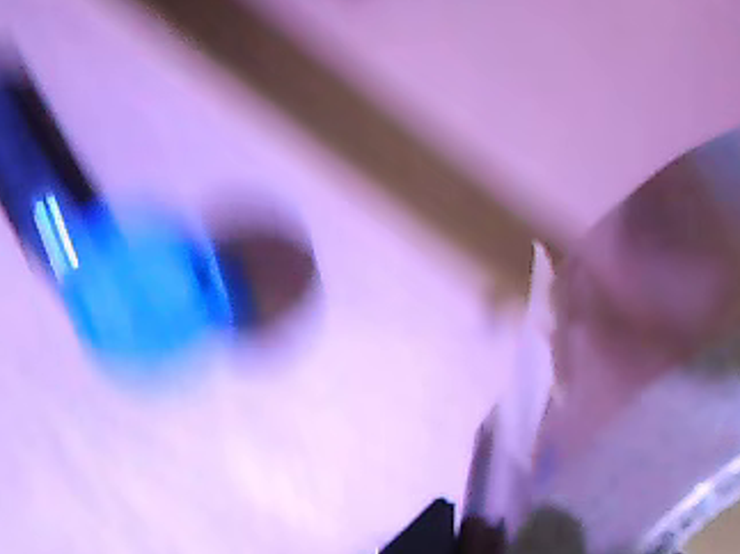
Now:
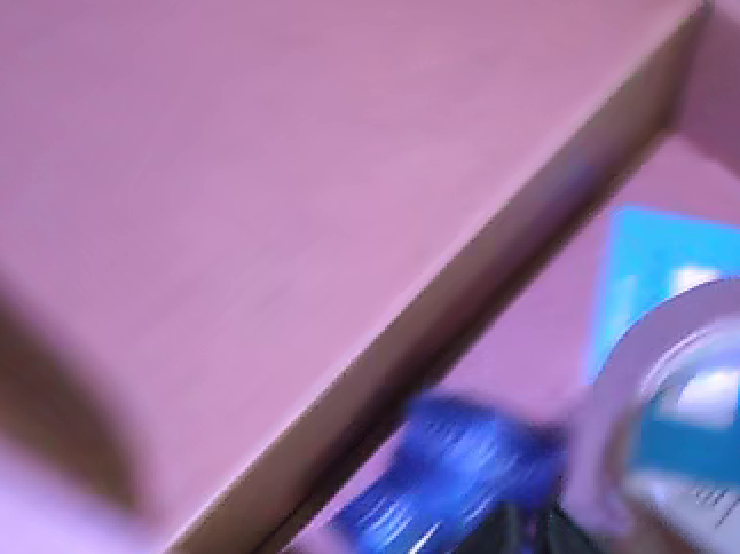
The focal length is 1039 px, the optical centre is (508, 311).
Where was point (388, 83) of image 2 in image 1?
out of view
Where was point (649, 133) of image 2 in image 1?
out of view
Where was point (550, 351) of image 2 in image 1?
out of view
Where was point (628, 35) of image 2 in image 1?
out of view
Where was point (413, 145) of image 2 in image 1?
out of view
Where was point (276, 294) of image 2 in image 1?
out of view
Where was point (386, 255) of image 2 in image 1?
out of view
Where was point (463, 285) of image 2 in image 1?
out of view
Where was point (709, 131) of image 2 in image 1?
out of view
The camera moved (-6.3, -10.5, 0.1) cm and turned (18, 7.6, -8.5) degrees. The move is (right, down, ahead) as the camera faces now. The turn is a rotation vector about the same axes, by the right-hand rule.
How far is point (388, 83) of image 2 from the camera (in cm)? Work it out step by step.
In image 1: out of view, so can't triangulate
Depth ≈ 27.6 cm
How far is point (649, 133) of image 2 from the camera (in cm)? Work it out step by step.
In image 1: out of view, so can't triangulate
Depth ≈ 33.5 cm
